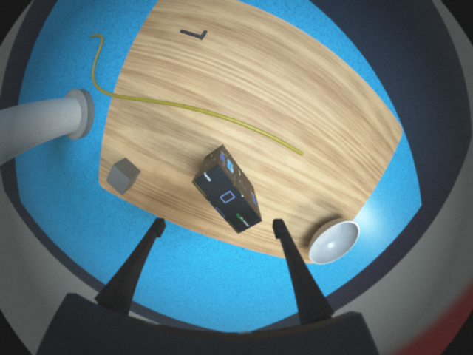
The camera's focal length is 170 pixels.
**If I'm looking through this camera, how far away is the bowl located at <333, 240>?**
30.5 centimetres

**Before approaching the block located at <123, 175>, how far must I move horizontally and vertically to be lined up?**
Left: 14.3 centimetres; up: 1.5 centimetres

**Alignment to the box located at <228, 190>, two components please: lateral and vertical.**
Right: 0.9 centimetres; up: 1.8 centimetres

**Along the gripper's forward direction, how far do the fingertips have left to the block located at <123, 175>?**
7.8 centimetres

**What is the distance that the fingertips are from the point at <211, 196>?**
3.1 centimetres

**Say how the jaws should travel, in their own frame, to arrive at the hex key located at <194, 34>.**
Left: 3.7 centimetres; up: 20.1 centimetres; forward: 10.6 centimetres

